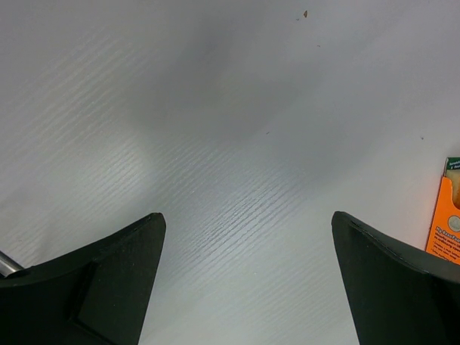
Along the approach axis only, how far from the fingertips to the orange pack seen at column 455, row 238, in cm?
3.7 cm

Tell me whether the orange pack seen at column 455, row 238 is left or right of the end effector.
right

